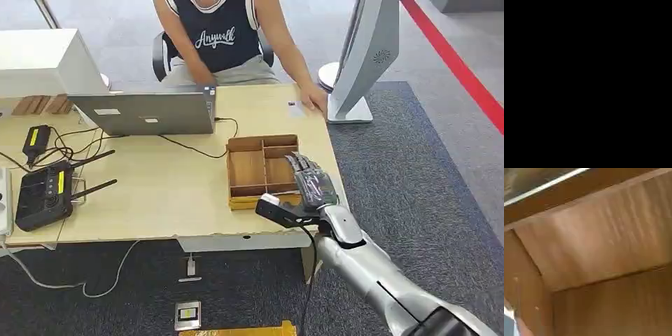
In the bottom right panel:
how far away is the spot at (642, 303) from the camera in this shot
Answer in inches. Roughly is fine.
Around 9 in.

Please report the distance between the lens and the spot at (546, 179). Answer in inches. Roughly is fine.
It's about 4 in away.

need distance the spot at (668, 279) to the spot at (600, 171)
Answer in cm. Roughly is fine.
The distance is about 10 cm.

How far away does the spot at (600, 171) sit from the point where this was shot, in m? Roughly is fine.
The depth is 0.15 m.

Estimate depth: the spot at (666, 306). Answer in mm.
About 216 mm.

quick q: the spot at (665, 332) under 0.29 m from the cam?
Yes.

